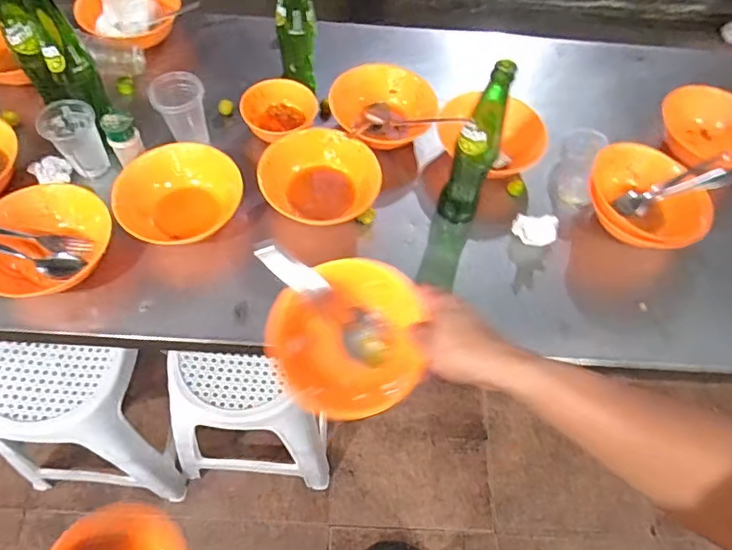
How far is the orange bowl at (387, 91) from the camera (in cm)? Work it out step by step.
Endpoints: (328, 105), (438, 105)
Actual size ≈ 16.6 cm
Size in the image = 438 - 328 = 110 px
Focal length ≈ 520 px
Depth = focal length · actual size / size in the image = 520 · 16.6 / 110 = 78.5 cm
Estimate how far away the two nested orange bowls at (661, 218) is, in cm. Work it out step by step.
Endpoints: (589, 196), (711, 196)
Actual size ≈ 16.5 cm
Size in the image = 711 - 589 = 122 px
Depth = focal length · actual size / size in the image = 520 · 16.5 / 122 = 70.3 cm
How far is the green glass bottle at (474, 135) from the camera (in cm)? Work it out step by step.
Endpoints: (505, 59), (453, 223)
Actual size ≈ 21.0 cm
Size in the image = √((505 - 453)² + (223 - 59)²) = 172 px
Depth = focal length · actual size / size in the image = 520 · 21.0 / 172 = 63.5 cm
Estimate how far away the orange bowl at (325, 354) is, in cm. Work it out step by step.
Endpoints: (266, 319), (426, 318)
Actual size ≈ 16.7 cm
Size in the image = √((426 - 266)² + (319 - 318)²) = 160 px
Depth = focal length · actual size / size in the image = 520 · 16.7 / 160 = 54.3 cm
